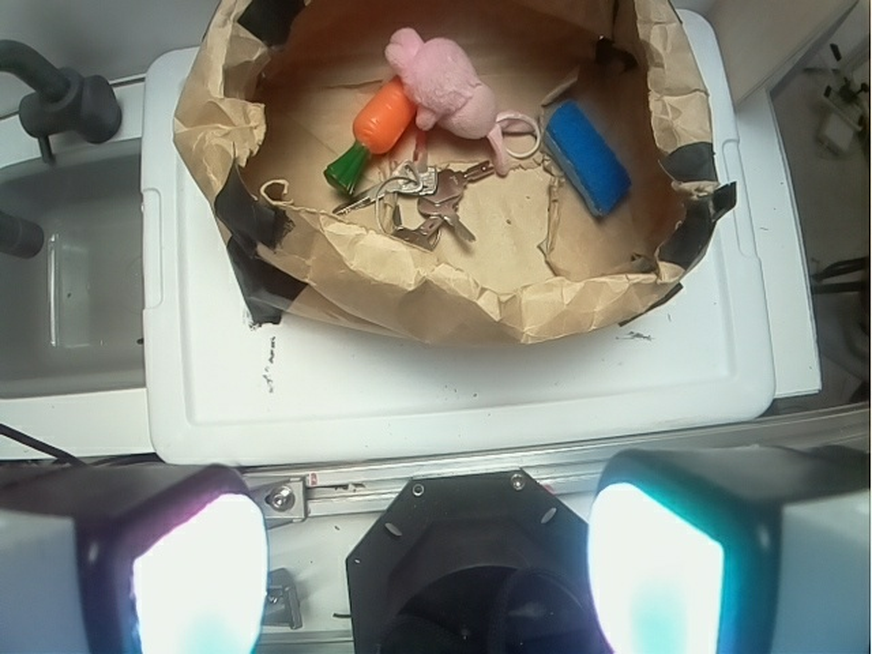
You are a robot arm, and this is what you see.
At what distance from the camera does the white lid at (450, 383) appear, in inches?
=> It's roughly 11.3 in from the lens.
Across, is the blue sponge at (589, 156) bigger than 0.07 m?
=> no
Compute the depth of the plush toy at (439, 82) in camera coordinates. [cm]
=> It's 25.7 cm away.
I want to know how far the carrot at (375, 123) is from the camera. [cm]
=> Somewhere near 27.7 cm.
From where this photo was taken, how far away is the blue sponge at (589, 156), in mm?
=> Looks like 274 mm.
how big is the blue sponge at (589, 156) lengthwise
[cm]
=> About 7.4 cm, I think.
